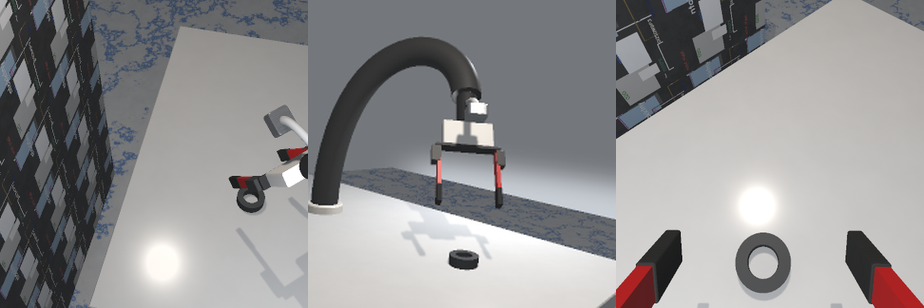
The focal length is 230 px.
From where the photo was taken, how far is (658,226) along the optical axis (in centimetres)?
26.1

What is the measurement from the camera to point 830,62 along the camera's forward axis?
397 millimetres

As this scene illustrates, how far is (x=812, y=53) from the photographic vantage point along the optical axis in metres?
0.408

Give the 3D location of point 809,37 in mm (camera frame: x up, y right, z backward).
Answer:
(211, 73, -428)

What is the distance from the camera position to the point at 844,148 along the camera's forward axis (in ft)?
1.041

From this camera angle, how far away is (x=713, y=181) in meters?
0.290

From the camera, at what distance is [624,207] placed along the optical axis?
27.1 centimetres

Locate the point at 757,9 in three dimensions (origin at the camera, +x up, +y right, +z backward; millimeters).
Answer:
(425, -37, -695)

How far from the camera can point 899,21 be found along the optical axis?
1.498 feet

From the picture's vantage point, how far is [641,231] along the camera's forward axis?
0.258m

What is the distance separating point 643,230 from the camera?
25.9 centimetres
